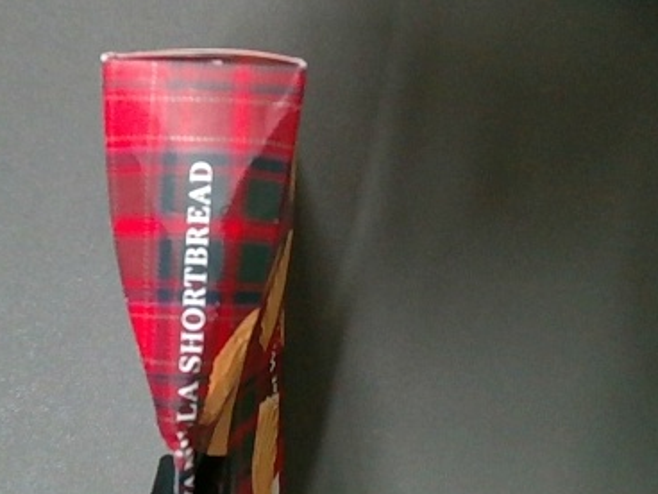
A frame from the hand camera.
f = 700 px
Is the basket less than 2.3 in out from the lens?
No basket in view
Point to the box, then give the depth in inches.
[202, 222], 4.7 in
